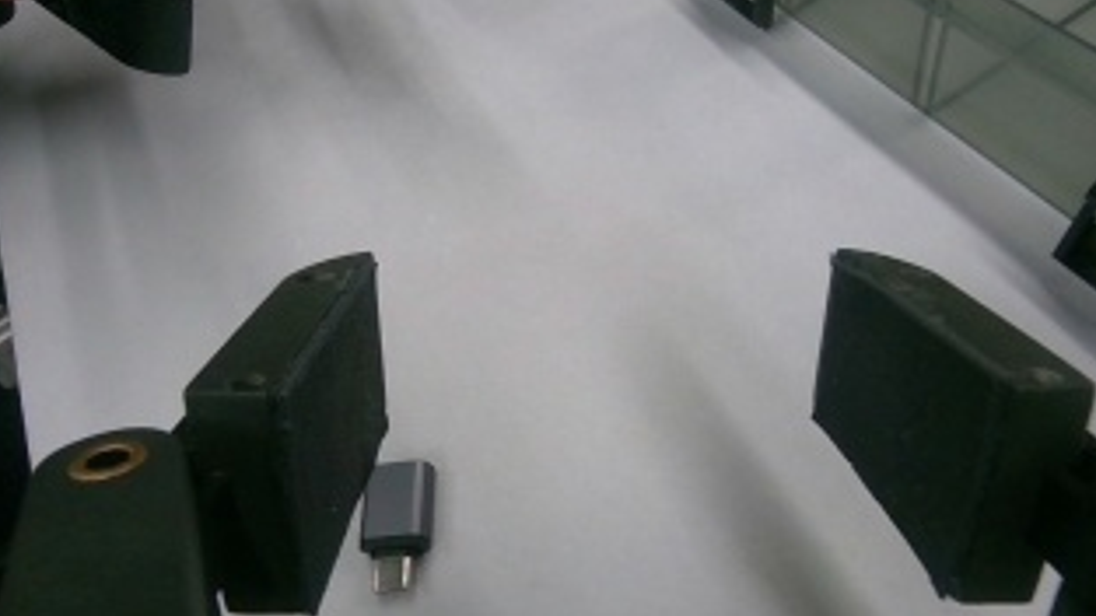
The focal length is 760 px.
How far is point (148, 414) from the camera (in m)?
0.196
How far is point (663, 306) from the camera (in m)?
0.170
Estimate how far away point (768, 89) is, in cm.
19.1
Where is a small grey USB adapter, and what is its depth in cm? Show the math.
Pixel: (404, 481)
Endpoints: (397, 463), (397, 589)
Span in the image = 589 - 463 = 126 px
Real span: about 2.5 cm
Depth = focal length * real span / span in the image = 760 * 2.5 / 126 = 15.1 cm
